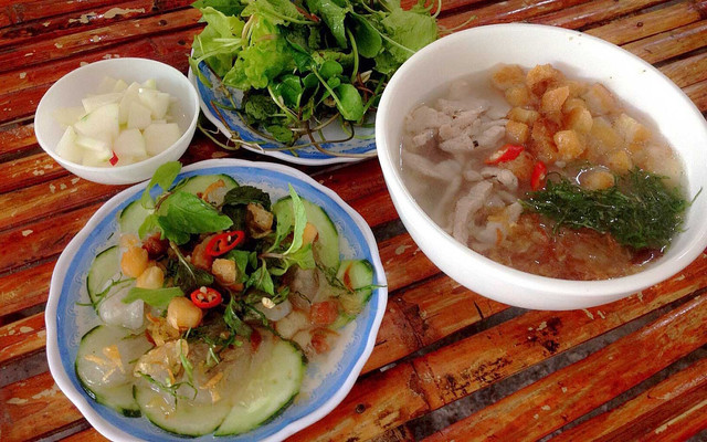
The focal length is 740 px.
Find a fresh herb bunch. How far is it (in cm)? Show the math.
Pixel: (616, 208)
Opposite edges: (521, 201), (683, 214)
Apparent size = sqrt((683 - 521)^2 + (214 - 201)^2) = 163 px
True size ≈ 8.8 cm
Depth = focal length * true size / apparent size = 740 * 8.8 / 163 = 40.0 cm
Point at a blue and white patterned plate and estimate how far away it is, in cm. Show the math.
Pixel: (275, 148)
Opposite edges: (189, 77), (375, 155)
Apparent size = sqrt((375 - 189)^2 + (155 - 77)^2) = 202 px
True size ≈ 13.4 cm
Depth = focal length * true size / apparent size = 740 * 13.4 / 202 = 49.1 cm
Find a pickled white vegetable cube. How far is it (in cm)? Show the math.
Pixel: (99, 122)
Opposite edges: (76, 130), (117, 116)
Apparent size = sqrt((117 - 76)^2 + (130 - 116)^2) = 43 px
True size ≈ 2.7 cm
Depth = focal length * true size / apparent size = 740 * 2.7 / 43 = 46.5 cm
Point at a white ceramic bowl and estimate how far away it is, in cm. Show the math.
Pixel: (90, 85)
Opposite edges: (34, 123), (198, 104)
Apparent size = sqrt((198 - 34)^2 + (123 - 104)^2) = 165 px
True size ≈ 11.1 cm
Depth = focal length * true size / apparent size = 740 * 11.1 / 165 = 49.8 cm
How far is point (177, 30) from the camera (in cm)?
56.7
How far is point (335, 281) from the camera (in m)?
0.422
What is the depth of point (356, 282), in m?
0.424
